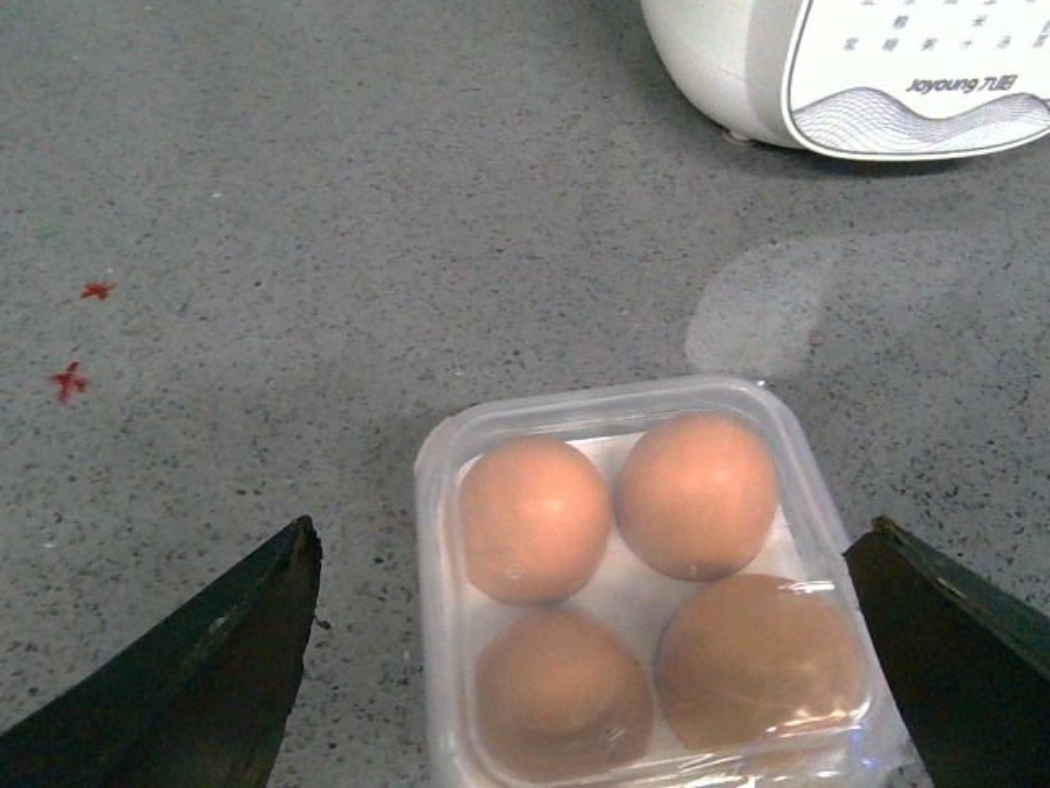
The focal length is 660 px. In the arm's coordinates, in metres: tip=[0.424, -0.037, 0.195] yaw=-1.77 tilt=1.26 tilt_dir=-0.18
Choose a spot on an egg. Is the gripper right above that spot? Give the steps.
Egg: pixel (698, 476)
Going straight down, the gripper lands at: (573, 646)
Gap right in the image ≈ 0.032 m
Gap up in the image ≈ 0.041 m
Image right, in the arm's axes = (cos(yaw), sin(yaw)) = (cos(-1.77), sin(-1.77)) = (-0.198, -0.980)
Image up, in the arm's axes = (-sin(yaw), cos(yaw)) = (0.980, -0.198)
Move = gap right × image right + gap up × image up = 0.032 × (-0.198, -0.980) + 0.041 × (0.980, -0.198) = (0.034, -0.039) m
Goal = tip + move = (0.424, -0.037) + (0.034, -0.039) = (0.458, -0.076) m
Length of the move = √(0.034² + (-0.039)²) = 0.052 m
Lined up (within 0.02 m)? 0.052 ≥ 0.02, so no
